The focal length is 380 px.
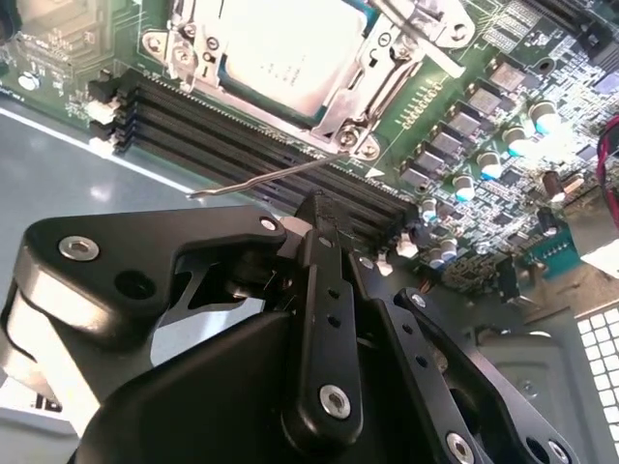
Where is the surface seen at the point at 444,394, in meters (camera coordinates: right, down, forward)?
(0.027, 0.033, 0.076)

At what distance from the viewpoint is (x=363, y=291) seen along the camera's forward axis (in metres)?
0.108

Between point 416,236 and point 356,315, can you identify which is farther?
point 416,236

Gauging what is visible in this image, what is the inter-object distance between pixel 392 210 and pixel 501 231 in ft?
0.184

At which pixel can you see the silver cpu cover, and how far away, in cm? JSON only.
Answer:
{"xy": [361, 91], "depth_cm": 14.0}

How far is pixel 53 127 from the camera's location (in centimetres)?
17.9

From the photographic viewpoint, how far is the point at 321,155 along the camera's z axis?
172 millimetres

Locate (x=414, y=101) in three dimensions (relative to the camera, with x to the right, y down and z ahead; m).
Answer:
(0.040, -0.049, 0.145)

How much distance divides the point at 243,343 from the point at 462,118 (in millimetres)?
114

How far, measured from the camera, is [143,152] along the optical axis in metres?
0.186

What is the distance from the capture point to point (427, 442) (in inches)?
2.51

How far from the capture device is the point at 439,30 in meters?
0.122

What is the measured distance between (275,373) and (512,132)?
0.421ft

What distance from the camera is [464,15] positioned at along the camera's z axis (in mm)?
119

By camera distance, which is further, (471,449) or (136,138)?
(136,138)

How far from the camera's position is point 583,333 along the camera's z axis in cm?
16.7

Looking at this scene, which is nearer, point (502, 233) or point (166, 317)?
point (166, 317)

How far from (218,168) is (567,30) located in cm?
14.5
